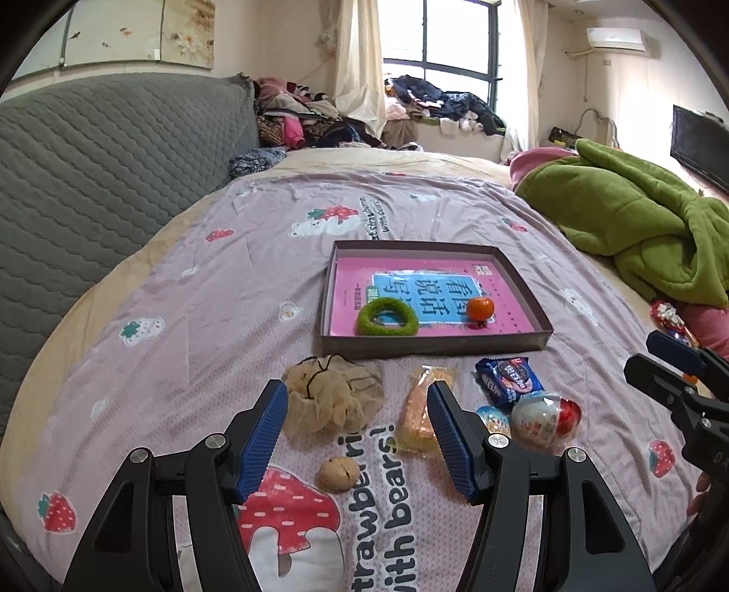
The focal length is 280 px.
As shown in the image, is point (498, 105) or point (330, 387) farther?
point (498, 105)

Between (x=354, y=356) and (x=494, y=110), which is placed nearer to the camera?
(x=354, y=356)

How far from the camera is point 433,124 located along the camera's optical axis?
227.3 cm

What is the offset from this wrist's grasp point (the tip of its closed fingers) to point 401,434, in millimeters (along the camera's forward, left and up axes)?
(96, -36, -71)

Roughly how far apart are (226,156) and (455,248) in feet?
3.778

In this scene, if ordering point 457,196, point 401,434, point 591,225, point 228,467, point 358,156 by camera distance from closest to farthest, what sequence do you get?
point 228,467 < point 401,434 < point 591,225 < point 457,196 < point 358,156

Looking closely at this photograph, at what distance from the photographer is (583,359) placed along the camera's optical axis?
29.5cm

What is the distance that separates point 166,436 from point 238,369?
11.5cm

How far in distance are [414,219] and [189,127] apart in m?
0.943

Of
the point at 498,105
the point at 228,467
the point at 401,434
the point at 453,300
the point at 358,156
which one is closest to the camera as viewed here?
the point at 228,467

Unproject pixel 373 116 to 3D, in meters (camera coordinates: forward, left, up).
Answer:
(1.990, -0.113, 1.683)

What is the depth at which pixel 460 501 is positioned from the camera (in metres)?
0.182

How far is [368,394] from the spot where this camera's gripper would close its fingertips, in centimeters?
13.7

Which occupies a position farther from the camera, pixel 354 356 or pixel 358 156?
pixel 358 156

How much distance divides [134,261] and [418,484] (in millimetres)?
708

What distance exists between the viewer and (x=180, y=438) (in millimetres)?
217

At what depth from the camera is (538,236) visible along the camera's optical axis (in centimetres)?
58.2

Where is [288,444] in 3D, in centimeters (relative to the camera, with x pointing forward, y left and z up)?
(23.1, 6.6, -12.1)

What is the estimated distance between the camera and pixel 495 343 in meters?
0.313

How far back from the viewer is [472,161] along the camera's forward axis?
1.334 meters

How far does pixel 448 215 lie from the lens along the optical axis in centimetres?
63.6

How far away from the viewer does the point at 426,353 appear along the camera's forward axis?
12.68 inches

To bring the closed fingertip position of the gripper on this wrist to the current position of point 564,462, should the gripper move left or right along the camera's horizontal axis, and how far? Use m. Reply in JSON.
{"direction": "right", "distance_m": 0.063}

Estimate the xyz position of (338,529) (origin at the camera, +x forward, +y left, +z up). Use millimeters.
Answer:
(172, 17, -170)

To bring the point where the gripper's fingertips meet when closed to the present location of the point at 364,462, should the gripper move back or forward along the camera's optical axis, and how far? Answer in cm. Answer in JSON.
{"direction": "forward", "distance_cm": 9.3}

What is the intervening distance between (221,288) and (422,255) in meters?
0.344

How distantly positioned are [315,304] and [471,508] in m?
0.311
